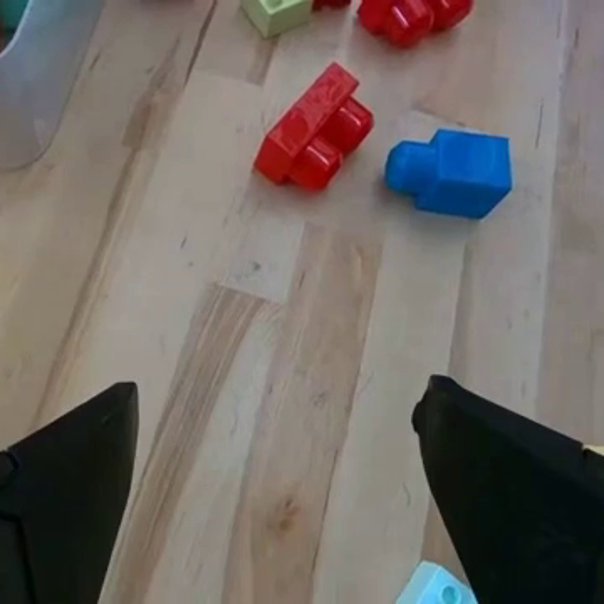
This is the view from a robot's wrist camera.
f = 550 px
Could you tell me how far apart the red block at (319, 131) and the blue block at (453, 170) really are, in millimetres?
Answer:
70
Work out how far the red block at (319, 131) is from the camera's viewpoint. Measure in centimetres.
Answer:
28.2
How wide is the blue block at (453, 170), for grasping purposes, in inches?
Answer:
1.7
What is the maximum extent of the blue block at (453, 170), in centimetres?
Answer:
6.2
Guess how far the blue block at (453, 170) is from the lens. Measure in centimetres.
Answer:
27.2
